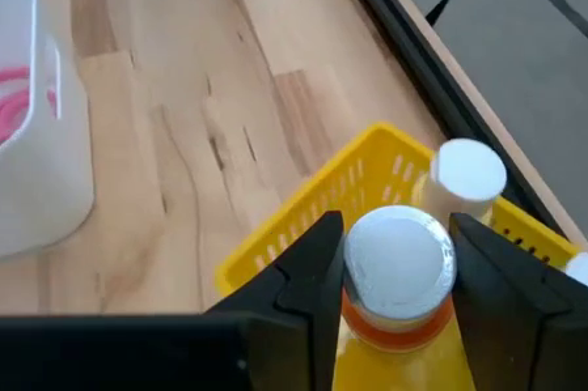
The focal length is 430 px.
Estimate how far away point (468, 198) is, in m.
0.14
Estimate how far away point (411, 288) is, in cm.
9.1
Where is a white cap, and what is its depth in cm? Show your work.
Position in the image: (398, 242)
Edge pixels: (400, 205), (400, 328)
Apparent size = 328 − 205 = 123 px
Actual size ≈ 2.7 cm
Depth = focal length × actual size / apparent size = 430 × 2.7 / 123 = 9.4 cm
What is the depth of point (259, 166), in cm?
26.6
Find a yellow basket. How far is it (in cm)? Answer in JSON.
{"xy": [366, 179], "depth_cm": 23.1}
